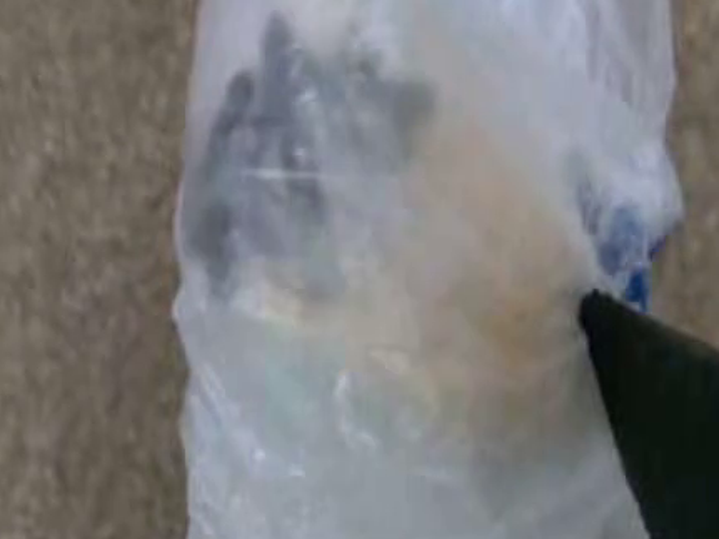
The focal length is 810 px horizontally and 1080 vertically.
[request] please estimate depth for the spot at (x=154, y=312)
Roughly is fine.
[reply] 15 centimeters
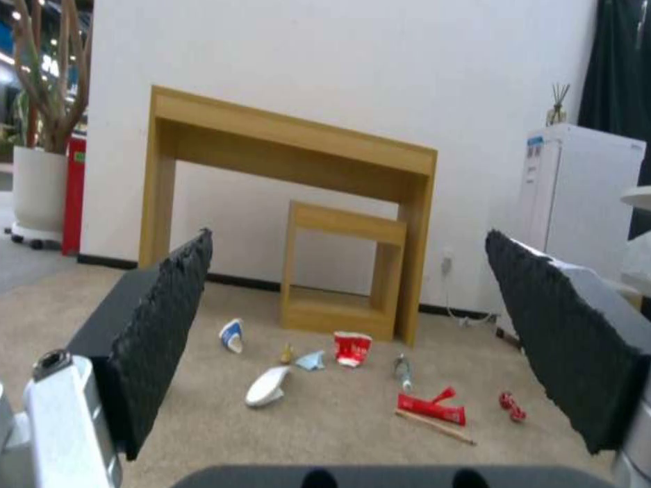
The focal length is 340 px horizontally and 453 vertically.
[request] please estimate depth for the spot at (x=388, y=150)
Roughly is fine.
[reply] 161 centimeters
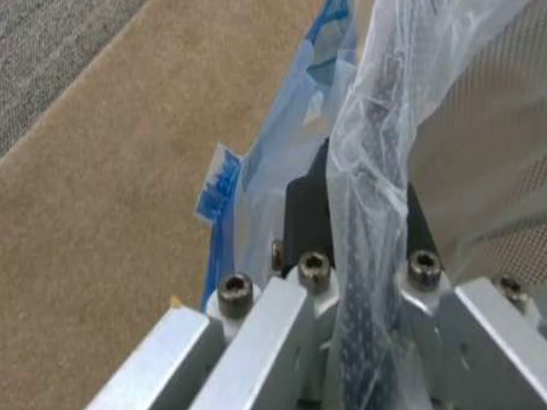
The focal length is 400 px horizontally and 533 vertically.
[request] please estimate depth for the spot at (x=159, y=189)
Roughly is fine.
[reply] 50 centimeters
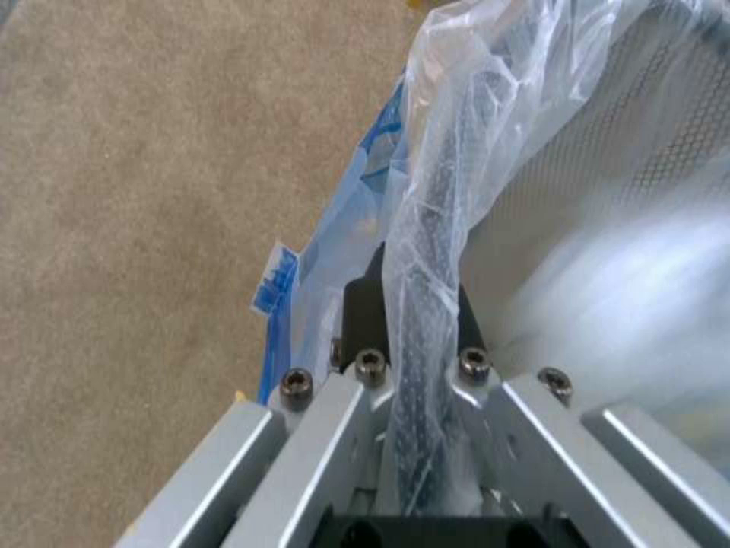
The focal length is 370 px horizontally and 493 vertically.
[request] please estimate depth for the spot at (x=18, y=192)
Roughly is fine.
[reply] 42 centimeters
